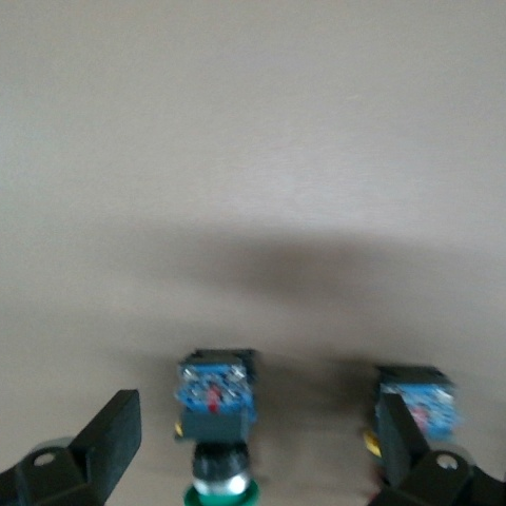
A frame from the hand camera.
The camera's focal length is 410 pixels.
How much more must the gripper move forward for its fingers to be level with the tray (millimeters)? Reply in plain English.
This photo doesn't show any tray.

